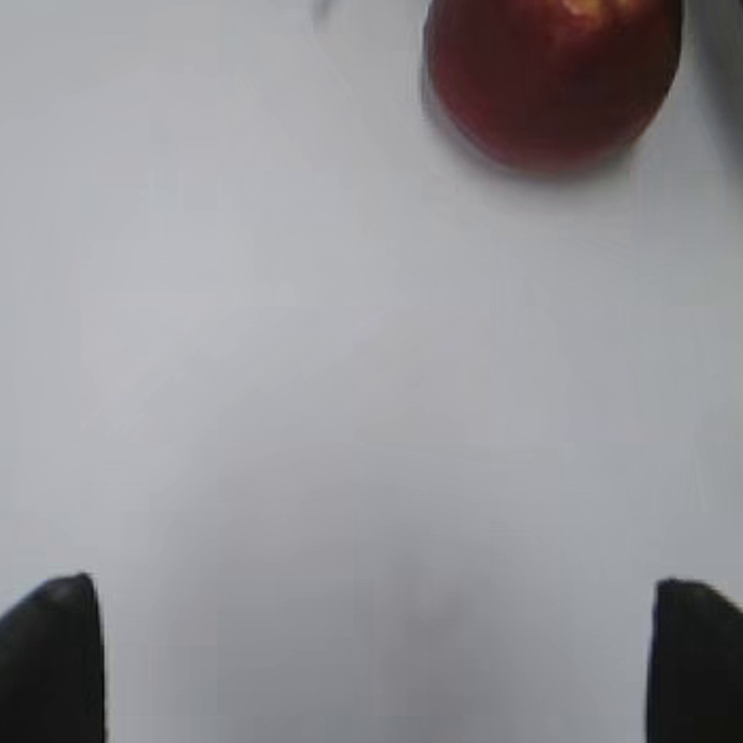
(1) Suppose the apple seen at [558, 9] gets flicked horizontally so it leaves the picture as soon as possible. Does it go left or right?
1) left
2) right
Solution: 2
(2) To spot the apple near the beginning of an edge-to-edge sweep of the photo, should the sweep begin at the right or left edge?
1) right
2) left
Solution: 1
